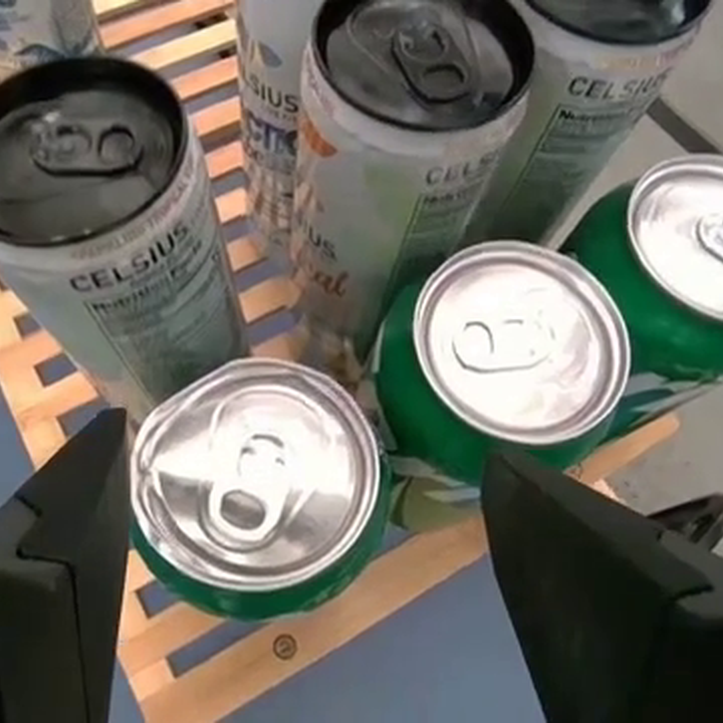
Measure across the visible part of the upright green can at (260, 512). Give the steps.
True size: about 5.8 cm
Edge pixels: (260, 358), (260, 617)
Apparent size = 617 - 358 = 259 px
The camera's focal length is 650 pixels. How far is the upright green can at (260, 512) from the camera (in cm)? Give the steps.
Depth = focal length * true size / apparent size = 650 * 5.8 / 259 = 14.6 cm
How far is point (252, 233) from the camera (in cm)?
31.3
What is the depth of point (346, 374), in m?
0.27
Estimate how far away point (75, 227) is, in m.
0.14
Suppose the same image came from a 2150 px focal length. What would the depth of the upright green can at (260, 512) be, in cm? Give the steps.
Depth = focal length * true size / apparent size = 2150 * 5.8 / 259 = 48.1 cm
